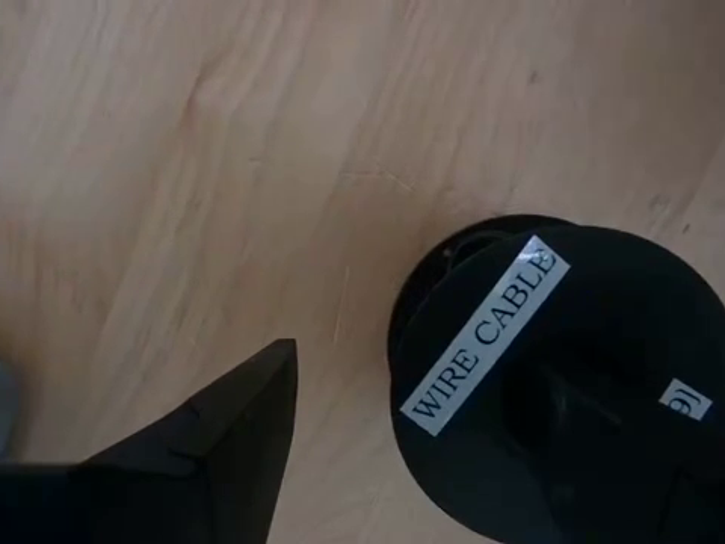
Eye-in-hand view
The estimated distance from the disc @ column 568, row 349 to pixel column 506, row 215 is 4.5 cm.
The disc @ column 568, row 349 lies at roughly 9.4 cm from the camera.
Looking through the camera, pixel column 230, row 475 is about 6.4 cm away.
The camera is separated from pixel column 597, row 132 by 12.6 cm.
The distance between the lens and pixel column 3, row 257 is 13.0 cm.
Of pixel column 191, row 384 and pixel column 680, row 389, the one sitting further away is pixel column 191, row 384.
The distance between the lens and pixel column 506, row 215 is 12.8 cm.
